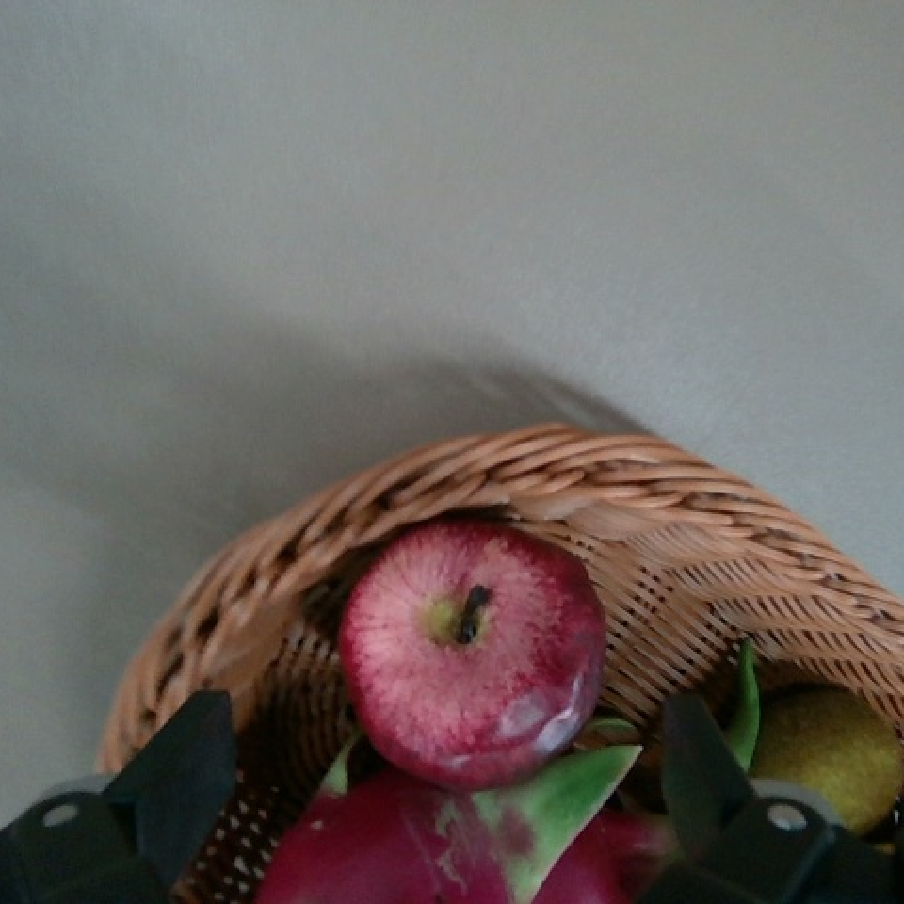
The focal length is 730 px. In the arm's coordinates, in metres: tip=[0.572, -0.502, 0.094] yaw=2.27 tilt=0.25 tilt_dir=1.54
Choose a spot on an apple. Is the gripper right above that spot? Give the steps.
Apple: at (473, 622)
Where the gripper would land: (438, 692)
Error right in the image ≈ 0.011 m
Error up in the image ≈ 0.016 m
Image right, in the arm's axes = (cos(yaw), sin(yaw)) = (cos(2.27), sin(2.27)) = (-0.644, 0.765)
Image up, in the arm's axes = (-sin(yaw), cos(yaw)) = (-0.765, -0.644)
Move = error right · image right + error up · image up = 0.011 · (-0.644, 0.765) + 0.016 · (-0.765, -0.644) = (-0.019, -0.002) m
Target = tip + move = (0.572, -0.502) + (-0.019, -0.002) = (0.553, -0.504) m
Distance to move = √((-0.019)² + (-0.002)²) = 0.019 m
Lined up (within 0.02 m)? 0.019 < 0.02, so yes
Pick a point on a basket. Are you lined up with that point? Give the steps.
Basket: at (699, 564)
Where the gripper would land: (438, 692)
Error right in the image ≈ 0.099 m
Error up in the image ≈ 0.000 m
Image right, in the arm's axes = (cos(yaw), sin(yaw)) = (cos(2.27), sin(2.27)) = (-0.644, 0.765)
Image up, in the arm's axes = (-sin(yaw), cos(yaw)) = (-0.765, -0.644)
Move = error right · image right + error up · image up = 0.099 · (-0.644, 0.765) + 0.000 · (-0.765, -0.644) = (-0.064, 0.076) m
Target = tip + move = (0.572, -0.502) + (-0.064, 0.076) = (0.508, -0.426) m
Distance to move = √((-0.064)² + 0.076²) = 0.099 m
Lined up (within 0.02 m)? 0.099 ≥ 0.02, so no
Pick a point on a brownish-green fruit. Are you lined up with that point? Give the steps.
Brownish-green fruit: at (823, 742)
Where the gripper would land: (438, 692)
Error right in the image ≈ 0.144 m
Error up in the image ≈ -0.068 m
Image right, in the arm's axes = (cos(yaw), sin(yaw)) = (cos(2.27), sin(2.27)) = (-0.644, 0.765)
Image up, in the arm's axes = (-sin(yaw), cos(yaw)) = (-0.765, -0.644)
Move = error right · image right + error up · image up = 0.144 · (-0.644, 0.765) + (-0.068) · (-0.765, -0.644) = (-0.041, 0.154) m
Target = tip + move = (0.572, -0.502) + (-0.041, 0.154) = (0.531, -0.348) m
Distance to move = √((-0.041)² + 0.154²) = 0.159 m
Lined up (within 0.02 m)? 0.159 ≥ 0.02, so no
